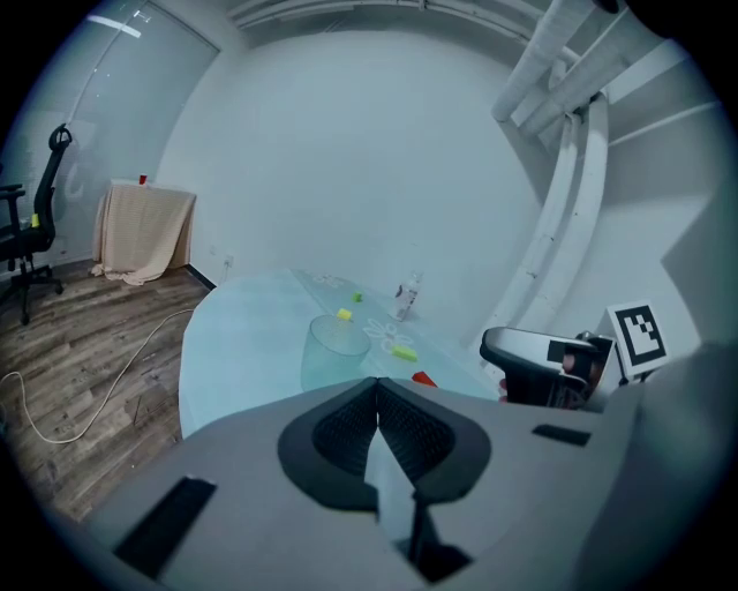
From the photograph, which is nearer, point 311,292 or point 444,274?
point 311,292

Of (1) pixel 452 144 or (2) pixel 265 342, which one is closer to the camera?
(2) pixel 265 342

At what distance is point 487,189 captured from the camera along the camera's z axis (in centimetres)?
75.1

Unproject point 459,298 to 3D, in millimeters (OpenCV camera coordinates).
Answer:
(491, 18, 903)

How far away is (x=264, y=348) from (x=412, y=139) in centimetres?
113.6

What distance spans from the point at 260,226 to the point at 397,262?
3.049ft

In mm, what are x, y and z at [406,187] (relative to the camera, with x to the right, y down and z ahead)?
(187, -566, 821)

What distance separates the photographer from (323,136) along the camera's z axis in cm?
81.2

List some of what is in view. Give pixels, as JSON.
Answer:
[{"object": "cup", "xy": [334, 350]}]

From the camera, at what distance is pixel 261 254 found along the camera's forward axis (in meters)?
1.047

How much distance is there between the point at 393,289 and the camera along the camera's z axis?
951 mm

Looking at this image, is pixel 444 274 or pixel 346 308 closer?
pixel 346 308

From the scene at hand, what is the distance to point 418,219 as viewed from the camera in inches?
33.50

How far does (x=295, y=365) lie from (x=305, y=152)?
1.186 m

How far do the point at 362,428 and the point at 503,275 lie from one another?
1078 mm

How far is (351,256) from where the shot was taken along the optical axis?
951 millimetres

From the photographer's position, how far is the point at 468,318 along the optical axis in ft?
3.014

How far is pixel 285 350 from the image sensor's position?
261 mm
